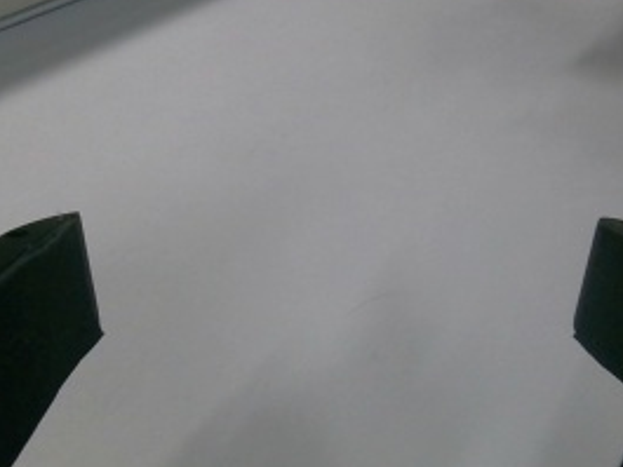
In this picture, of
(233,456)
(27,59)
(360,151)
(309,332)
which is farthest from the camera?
(27,59)

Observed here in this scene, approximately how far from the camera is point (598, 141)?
0.22 meters

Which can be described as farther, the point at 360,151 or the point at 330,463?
the point at 360,151

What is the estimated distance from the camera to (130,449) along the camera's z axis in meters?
0.13

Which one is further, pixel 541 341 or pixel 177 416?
pixel 541 341

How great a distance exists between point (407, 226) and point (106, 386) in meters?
0.11

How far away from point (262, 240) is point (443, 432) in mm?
84

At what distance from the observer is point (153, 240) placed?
174mm

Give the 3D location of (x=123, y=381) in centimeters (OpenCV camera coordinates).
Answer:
(-5.3, 4.2, 14.2)

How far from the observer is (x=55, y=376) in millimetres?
78

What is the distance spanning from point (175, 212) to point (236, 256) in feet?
0.10

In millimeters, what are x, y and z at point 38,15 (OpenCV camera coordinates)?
(-136, -109, 253)

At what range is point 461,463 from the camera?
0.442ft

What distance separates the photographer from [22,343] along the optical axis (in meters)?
0.07

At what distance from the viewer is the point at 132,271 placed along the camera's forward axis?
0.17 meters

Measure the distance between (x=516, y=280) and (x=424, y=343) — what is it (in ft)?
0.14

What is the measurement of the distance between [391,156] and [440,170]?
0.067 ft

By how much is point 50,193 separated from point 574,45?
0.863 feet

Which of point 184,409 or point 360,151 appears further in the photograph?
point 360,151

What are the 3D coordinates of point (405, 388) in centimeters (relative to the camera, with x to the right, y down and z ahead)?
(2.7, 4.5, 14.7)

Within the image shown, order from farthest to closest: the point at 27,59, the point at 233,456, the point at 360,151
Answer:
the point at 27,59 → the point at 360,151 → the point at 233,456

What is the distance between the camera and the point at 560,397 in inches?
5.83

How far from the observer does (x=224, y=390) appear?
0.14m
